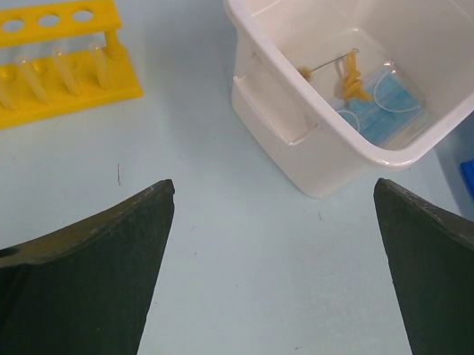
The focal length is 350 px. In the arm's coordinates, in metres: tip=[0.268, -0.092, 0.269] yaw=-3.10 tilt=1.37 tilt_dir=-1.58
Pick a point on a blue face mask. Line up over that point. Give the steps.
Blue face mask: pixel (378, 119)
Where the gripper would land: (221, 272)
Gap right in the image ≈ 0.213 m
Gap up in the image ≈ 0.218 m
Image right, in the arm's axes = (cos(yaw), sin(yaw)) = (cos(-3.10), sin(-3.10)) = (-0.999, -0.042)
Image up, in the arm's axes = (-sin(yaw), cos(yaw)) = (0.042, -0.999)
Move = gap right × image right + gap up × image up = 0.213 × (-0.999, -0.042) + 0.218 × (0.042, -0.999) = (-0.204, -0.227) m
Goal = tip + move = (0.268, -0.092) + (-0.204, -0.227) = (0.064, -0.319) m
Distance to move = √((-0.204)² + (-0.227)²) = 0.305 m
Lined up before the move (within 0.02 m)? 0.305 ≥ 0.02, so no
